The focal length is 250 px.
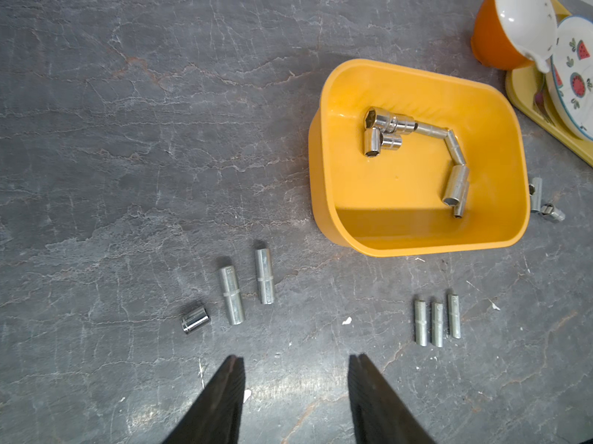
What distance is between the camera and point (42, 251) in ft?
0.62

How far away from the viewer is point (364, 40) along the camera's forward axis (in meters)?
0.31

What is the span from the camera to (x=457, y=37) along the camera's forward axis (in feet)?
1.19

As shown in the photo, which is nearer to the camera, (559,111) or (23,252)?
(23,252)

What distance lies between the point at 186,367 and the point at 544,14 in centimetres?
59.8

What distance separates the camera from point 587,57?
1.460 feet

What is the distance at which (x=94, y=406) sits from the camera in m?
0.19

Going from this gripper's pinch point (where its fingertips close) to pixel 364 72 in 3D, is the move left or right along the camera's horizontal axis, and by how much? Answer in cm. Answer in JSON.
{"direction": "right", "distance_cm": 6.2}

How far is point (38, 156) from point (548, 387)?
0.64 metres

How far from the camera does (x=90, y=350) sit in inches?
7.57

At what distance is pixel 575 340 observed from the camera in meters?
0.38

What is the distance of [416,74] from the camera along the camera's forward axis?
23.9 cm

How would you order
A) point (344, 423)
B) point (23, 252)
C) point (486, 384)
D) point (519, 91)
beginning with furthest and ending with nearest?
1. point (519, 91)
2. point (486, 384)
3. point (344, 423)
4. point (23, 252)

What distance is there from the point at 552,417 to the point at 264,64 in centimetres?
57.1

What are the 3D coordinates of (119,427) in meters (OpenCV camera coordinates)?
(-0.139, 0.152, 0.193)

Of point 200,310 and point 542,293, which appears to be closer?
point 200,310

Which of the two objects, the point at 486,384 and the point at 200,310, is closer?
the point at 200,310

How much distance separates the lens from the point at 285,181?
0.846 feet

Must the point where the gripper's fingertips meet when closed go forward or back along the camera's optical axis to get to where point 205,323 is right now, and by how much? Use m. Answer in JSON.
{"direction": "forward", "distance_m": 0.115}

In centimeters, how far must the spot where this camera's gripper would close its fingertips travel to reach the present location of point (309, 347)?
16.7

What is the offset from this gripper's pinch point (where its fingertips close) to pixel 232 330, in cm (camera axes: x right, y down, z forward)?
(-5.9, 4.2, 13.2)

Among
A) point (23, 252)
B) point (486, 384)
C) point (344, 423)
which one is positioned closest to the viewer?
point (23, 252)

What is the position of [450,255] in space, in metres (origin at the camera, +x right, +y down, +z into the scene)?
(0.196, 0.040, 0.317)

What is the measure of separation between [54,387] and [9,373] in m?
0.03

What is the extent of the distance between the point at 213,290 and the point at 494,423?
1.247ft

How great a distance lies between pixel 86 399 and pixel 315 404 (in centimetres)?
19.3

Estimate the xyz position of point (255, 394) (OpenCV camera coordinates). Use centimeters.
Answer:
(-3.8, 14.9, 22.7)
